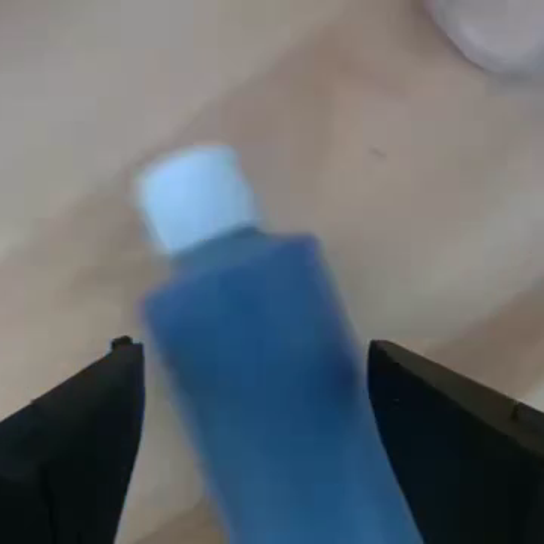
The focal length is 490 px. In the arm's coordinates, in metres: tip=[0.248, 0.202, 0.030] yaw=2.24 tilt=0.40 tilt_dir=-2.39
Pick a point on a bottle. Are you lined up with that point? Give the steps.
Bottle: pixel (242, 316)
Going straight down, the gripper lands at: (266, 361)
Offset right in the picture: about -0.006 m
Offset up in the picture: about 0.010 m
Picture right, in the arm's axes = (cos(yaw), sin(yaw)) = (cos(2.24), sin(2.24)) = (-0.620, 0.784)
Picture up, in the arm's axes = (-sin(yaw), cos(yaw)) = (-0.784, -0.620)
Move = offset right * picture right + offset up * picture up = -0.006 * (-0.620, 0.784) + 0.010 * (-0.784, -0.620) = (-0.004, -0.011) m
Goal = tip + move = (0.248, 0.202) + (-0.004, -0.011) = (0.244, 0.191) m
Distance to move = sqrt((-0.004)^2 + (-0.011)^2) = 0.012 m
Lined up (within 0.02 m)? 0.012 < 0.02, so yes
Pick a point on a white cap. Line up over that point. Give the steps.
White cap: pixel (195, 197)
Going straight down, the gripper lands at: (266, 361)
Offset right in the picture: about -0.016 m
Offset up in the picture: about 0.037 m
Picture right, in the arm's axes = (cos(yaw), sin(yaw)) = (cos(2.24), sin(2.24)) = (-0.620, 0.784)
Picture up, in the arm's axes = (-sin(yaw), cos(yaw)) = (-0.784, -0.620)
Move = offset right * picture right + offset up * picture up = -0.016 * (-0.620, 0.784) + 0.037 * (-0.784, -0.620) = (-0.019, -0.035) m
Goal = tip + move = (0.248, 0.202) + (-0.019, -0.035) = (0.229, 0.167) m
Distance to move = sqrt((-0.019)^2 + (-0.035)^2) = 0.040 m
Lined up to begin with (within 0.02 m)? 0.040 >= 0.02, so no
